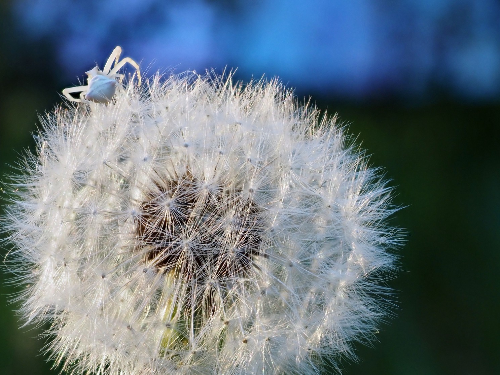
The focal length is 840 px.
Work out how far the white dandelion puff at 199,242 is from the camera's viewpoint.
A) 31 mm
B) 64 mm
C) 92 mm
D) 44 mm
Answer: C)
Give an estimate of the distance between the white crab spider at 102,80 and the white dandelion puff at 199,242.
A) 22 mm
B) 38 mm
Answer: A)
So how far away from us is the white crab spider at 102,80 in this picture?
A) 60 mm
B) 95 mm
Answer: B)
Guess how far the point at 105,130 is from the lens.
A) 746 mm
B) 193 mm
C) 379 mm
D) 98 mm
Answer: D)
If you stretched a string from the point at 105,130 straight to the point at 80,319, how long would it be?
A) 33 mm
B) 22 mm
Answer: B)
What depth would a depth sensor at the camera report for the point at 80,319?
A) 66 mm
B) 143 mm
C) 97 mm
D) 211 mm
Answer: C)
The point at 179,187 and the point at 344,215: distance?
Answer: 21 mm
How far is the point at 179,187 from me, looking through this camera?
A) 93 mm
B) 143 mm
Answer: A)
